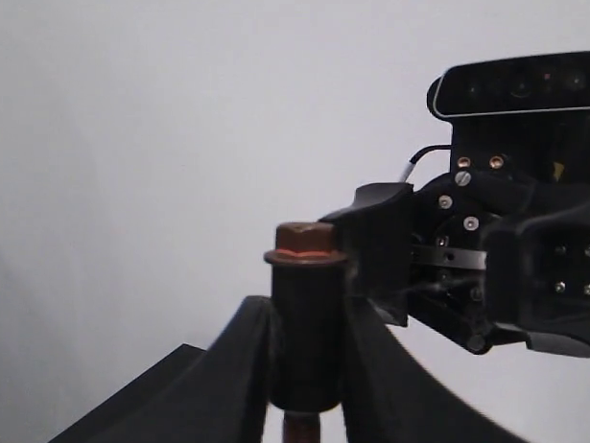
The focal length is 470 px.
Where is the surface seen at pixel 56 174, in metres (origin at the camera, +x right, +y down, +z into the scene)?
(-0.421, -0.083, 0.839)

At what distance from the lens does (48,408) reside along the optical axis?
1050 mm

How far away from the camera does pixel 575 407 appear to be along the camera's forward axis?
67.8cm

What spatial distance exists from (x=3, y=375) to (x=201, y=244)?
0.640m

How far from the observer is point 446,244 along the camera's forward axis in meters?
0.200

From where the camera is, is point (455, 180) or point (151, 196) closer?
point (455, 180)

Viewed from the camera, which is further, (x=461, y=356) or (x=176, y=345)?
(x=176, y=345)

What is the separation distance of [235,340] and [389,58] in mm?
559

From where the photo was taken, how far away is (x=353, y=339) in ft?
0.316

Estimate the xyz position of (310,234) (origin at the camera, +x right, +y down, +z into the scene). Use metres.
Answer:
(0.003, 0.003, 0.106)

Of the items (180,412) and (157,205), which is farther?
(157,205)

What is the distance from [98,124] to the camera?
30.61 inches

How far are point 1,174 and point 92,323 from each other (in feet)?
1.063

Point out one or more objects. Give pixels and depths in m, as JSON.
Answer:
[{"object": "black sleeve", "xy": [304, 357], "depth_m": 0.106}]

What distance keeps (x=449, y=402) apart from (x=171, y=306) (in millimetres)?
823

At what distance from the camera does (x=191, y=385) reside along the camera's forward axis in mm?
77

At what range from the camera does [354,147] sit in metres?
0.642

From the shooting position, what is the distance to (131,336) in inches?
35.70
